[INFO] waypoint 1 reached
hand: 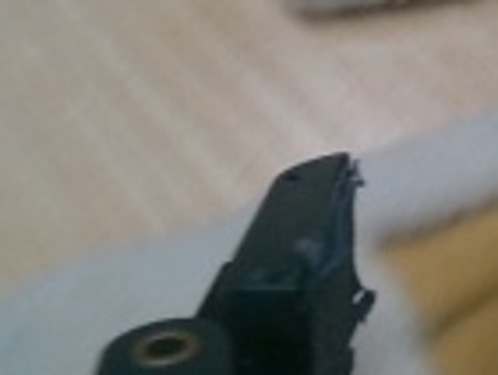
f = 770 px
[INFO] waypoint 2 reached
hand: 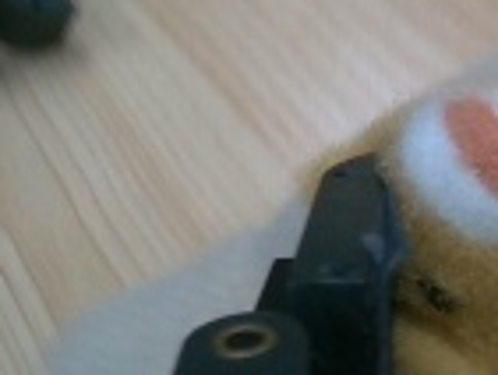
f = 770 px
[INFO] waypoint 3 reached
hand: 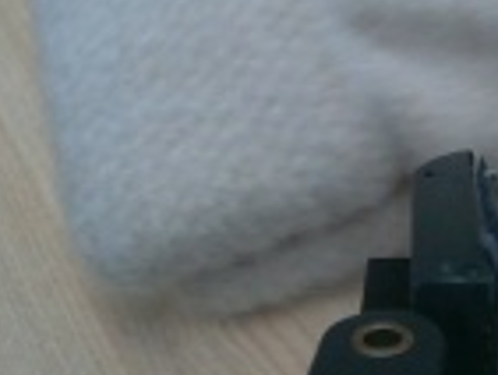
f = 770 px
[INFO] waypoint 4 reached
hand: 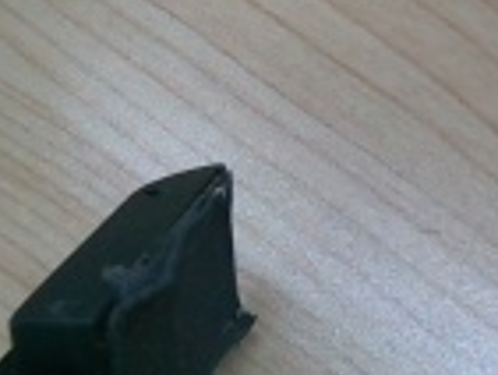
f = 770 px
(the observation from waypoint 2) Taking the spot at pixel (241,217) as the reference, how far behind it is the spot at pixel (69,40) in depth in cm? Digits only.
4.8

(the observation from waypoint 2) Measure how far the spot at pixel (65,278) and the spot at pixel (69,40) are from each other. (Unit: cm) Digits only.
7.9

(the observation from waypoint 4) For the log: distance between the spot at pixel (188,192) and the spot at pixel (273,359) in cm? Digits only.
3.2

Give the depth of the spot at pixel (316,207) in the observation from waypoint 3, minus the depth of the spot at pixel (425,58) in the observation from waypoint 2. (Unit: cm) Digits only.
-7.2

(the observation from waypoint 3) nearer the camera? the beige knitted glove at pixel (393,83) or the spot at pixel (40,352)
beige knitted glove at pixel (393,83)

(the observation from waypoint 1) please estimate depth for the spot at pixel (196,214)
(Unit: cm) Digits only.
17.7

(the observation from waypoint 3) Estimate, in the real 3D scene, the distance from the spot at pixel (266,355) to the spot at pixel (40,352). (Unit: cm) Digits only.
4.4

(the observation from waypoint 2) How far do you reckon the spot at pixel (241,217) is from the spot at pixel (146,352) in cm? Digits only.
4.2

